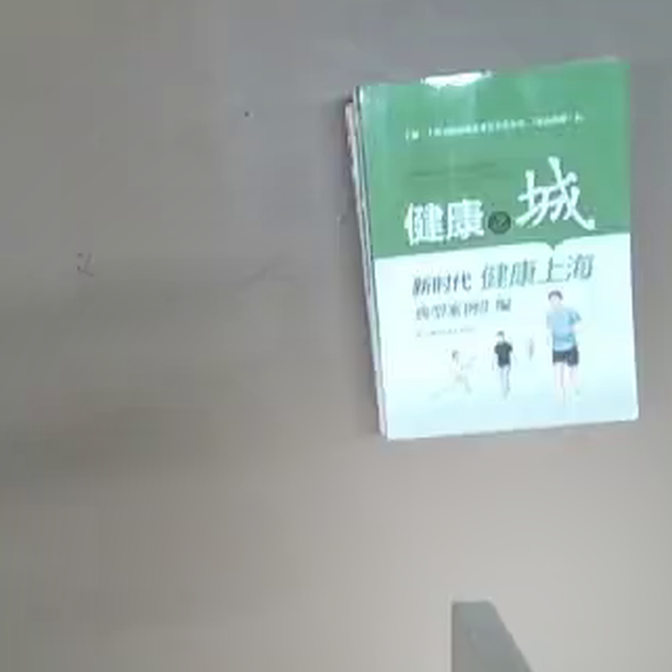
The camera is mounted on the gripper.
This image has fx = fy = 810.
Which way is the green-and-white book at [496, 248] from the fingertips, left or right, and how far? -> right 16.1 centimeters
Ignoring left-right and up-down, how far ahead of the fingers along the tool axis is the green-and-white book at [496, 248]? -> approx. 39.2 centimeters
